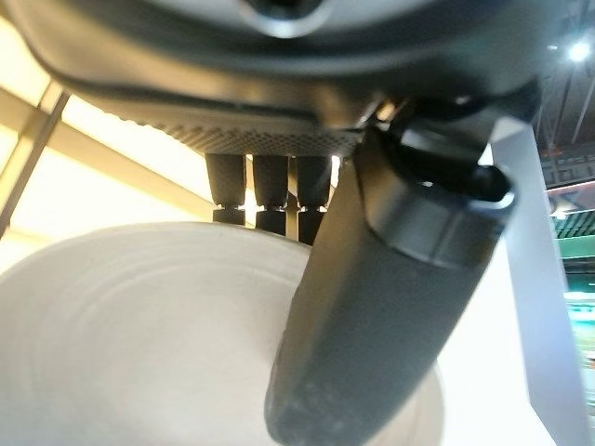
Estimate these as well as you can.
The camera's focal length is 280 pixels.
[INFO] estimated 3D distance, pixel (404, 373) to pixel (159, 386): 12.7 centimeters.
[INFO] camera depth of pixel (218, 409): 14.1 centimeters.
[INFO] pixel (215, 109) depth value: 5.4 centimeters.
[INFO] d(pixel (159, 126), pixel (218, 409)): 13.5 centimeters.
[INFO] distance from camera to pixel (404, 373): 7.0 centimeters.
[INFO] shallower of pixel (121, 309) and pixel (159, 126): Pixel (159, 126).
